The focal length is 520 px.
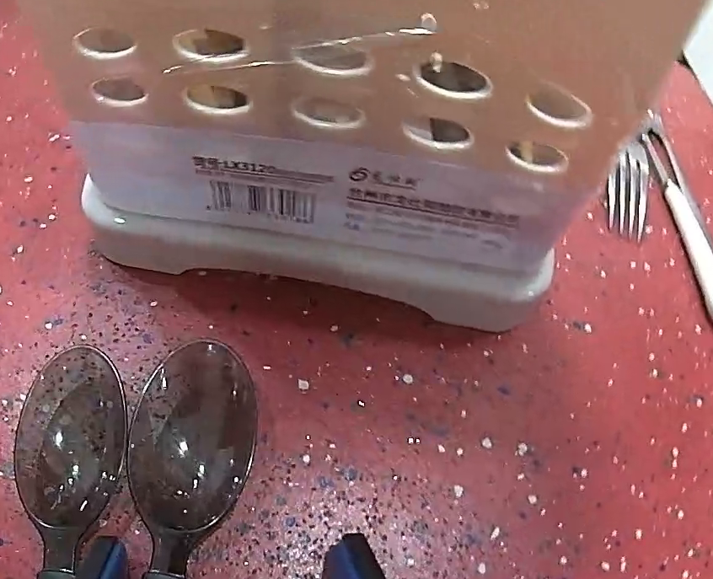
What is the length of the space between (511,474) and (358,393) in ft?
0.166

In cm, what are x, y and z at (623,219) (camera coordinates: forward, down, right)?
(21.7, -3.9, 12.4)

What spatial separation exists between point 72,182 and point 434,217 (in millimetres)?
139

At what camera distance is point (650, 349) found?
0.178 meters

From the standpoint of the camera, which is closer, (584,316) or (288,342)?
(288,342)

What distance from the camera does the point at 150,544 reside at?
0.109 meters

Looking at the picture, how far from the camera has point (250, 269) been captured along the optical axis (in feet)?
0.502

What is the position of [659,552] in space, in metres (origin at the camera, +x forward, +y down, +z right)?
(0.132, 0.073, 0.105)

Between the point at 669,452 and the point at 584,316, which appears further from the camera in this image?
the point at 584,316

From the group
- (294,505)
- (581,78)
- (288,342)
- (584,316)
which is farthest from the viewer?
(584,316)

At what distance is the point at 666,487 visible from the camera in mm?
146

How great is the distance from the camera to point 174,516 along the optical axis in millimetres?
109

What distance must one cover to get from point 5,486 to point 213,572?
0.210 ft

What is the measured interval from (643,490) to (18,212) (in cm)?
24.5

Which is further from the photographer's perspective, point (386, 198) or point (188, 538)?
point (386, 198)

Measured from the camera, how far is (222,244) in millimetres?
146

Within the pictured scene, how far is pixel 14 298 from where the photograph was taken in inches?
5.73

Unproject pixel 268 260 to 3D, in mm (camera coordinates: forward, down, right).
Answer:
(149, -9, -25)

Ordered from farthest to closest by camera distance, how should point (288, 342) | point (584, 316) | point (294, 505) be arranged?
point (584, 316) → point (288, 342) → point (294, 505)

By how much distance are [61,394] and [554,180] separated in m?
0.137

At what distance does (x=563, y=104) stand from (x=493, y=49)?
0.021 meters

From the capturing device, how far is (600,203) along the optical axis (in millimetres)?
224

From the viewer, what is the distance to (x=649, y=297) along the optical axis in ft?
0.639
